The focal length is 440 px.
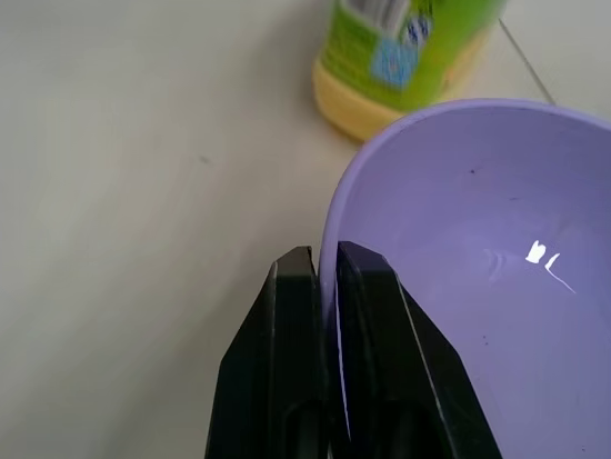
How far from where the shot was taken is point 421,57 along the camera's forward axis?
0.163 meters

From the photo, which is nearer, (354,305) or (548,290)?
(354,305)

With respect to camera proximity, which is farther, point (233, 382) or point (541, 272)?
point (541, 272)

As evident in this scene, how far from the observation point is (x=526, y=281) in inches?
5.68

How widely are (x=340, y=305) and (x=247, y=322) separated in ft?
0.057

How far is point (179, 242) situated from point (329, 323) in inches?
4.39

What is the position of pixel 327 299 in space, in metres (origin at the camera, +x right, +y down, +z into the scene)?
(0.004, 0.013, 0.079)

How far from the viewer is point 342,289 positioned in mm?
79

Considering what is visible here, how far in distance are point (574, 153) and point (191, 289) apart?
0.138m

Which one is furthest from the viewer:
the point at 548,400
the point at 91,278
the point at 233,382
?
the point at 91,278

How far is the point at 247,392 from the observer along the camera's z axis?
6.1 centimetres

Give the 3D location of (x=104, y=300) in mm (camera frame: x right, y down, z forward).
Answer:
(-73, 26, 159)

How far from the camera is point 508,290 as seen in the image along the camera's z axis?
14.3cm

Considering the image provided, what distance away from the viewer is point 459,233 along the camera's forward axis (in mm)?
146

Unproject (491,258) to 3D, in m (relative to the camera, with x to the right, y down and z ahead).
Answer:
(0.061, 0.010, 0.145)

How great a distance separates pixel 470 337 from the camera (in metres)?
0.136

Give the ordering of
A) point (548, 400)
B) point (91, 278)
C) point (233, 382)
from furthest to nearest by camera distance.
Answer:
point (91, 278)
point (548, 400)
point (233, 382)

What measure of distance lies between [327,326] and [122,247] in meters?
0.118

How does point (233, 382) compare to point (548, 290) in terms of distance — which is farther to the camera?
point (548, 290)

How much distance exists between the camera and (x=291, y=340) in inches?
2.52

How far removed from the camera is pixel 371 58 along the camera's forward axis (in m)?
0.168

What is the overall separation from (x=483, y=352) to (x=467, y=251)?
0.106 feet
